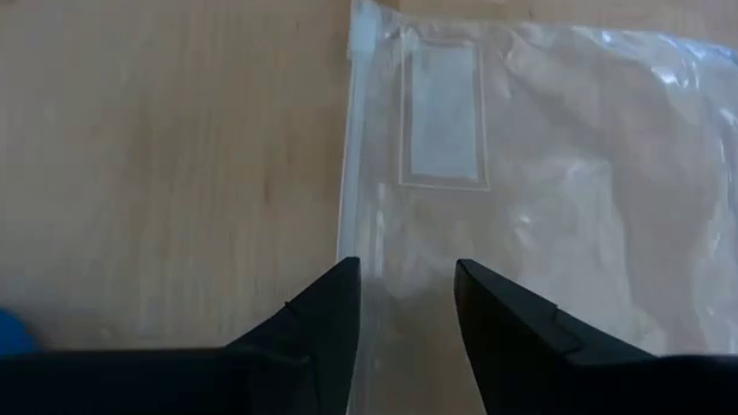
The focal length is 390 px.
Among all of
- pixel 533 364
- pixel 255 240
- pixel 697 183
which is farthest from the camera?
pixel 697 183

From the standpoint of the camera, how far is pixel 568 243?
0.125 meters

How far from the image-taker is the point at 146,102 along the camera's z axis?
0.125 metres

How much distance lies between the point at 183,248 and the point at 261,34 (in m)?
0.079

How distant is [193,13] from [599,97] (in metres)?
0.152

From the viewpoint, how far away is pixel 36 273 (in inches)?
4.20

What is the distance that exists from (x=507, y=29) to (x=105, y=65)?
0.145m

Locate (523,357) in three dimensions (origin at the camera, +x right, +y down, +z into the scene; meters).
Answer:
(0.027, 0.026, 0.067)

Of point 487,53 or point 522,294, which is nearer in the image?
point 522,294

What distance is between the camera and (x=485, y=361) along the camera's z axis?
0.274 ft

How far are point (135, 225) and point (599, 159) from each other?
6.06 inches

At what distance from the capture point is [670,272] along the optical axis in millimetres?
125

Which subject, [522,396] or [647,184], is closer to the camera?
[522,396]

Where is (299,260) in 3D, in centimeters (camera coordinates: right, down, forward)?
(-2.1, 1.6, 11.5)

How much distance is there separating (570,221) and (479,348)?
0.064 meters

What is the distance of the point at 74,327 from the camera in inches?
4.08

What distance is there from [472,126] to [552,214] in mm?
40

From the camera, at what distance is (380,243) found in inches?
4.67

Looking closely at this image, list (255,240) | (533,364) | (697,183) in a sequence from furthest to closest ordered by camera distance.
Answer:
(697,183) → (255,240) → (533,364)

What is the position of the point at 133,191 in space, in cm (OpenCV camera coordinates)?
(-7.1, -0.5, 11.6)

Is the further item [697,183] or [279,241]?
[697,183]

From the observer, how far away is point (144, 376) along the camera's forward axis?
0.114 feet

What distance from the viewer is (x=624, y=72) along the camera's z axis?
14.7 cm
